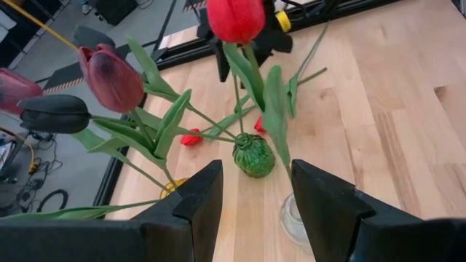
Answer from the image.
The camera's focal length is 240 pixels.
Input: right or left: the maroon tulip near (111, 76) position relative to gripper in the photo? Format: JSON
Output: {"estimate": "left"}
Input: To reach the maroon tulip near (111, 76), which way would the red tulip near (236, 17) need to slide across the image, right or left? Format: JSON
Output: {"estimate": "left"}
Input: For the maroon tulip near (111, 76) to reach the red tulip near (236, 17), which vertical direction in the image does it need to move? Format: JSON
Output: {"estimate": "up"}
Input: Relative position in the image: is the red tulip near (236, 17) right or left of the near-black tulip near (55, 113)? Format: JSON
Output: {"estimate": "right"}
